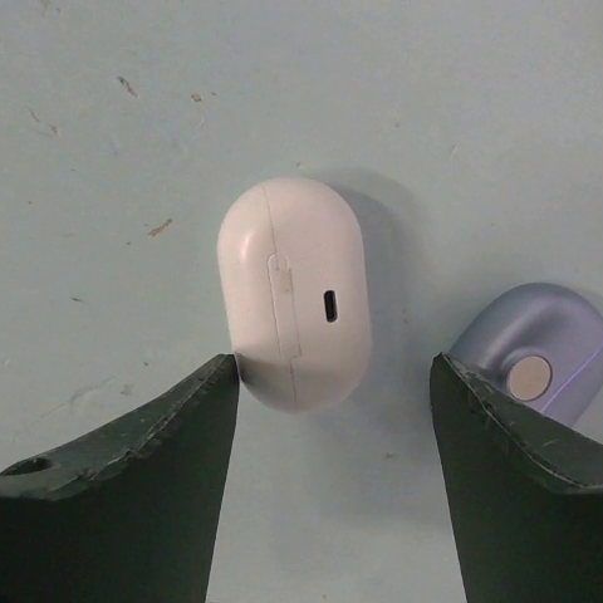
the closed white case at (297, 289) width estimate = 0.039 metres
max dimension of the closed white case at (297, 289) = 0.064 metres
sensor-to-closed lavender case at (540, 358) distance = 0.163 metres
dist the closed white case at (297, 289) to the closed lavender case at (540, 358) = 0.078 metres
